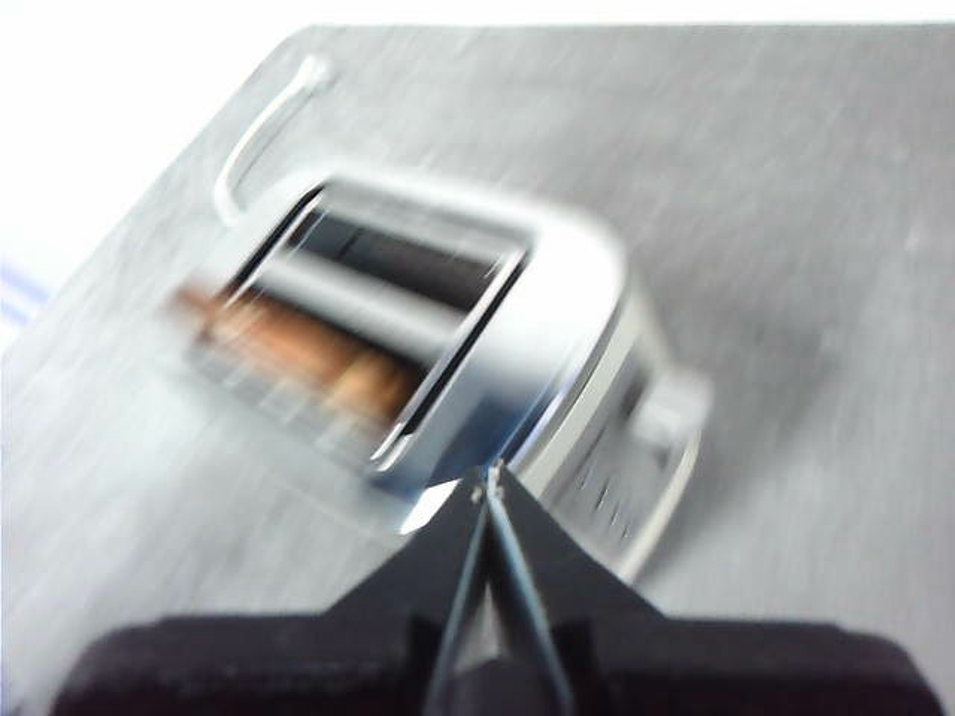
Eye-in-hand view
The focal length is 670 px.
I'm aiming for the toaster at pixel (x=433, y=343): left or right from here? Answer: left
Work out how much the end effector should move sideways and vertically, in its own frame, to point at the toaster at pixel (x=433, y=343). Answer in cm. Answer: 2.3 centimetres left, then 2.2 centimetres down
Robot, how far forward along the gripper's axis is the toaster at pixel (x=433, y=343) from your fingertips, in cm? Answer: 15.3 centimetres
